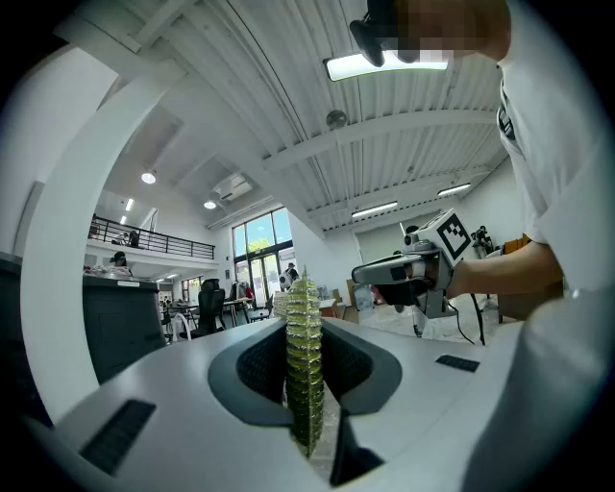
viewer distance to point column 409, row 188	2.9 meters.
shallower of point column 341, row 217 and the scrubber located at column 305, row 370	The scrubber located at column 305, row 370.
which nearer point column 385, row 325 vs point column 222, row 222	Point column 385, row 325.
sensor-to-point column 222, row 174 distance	4.6 meters.
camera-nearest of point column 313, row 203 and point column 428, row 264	Point column 428, row 264.
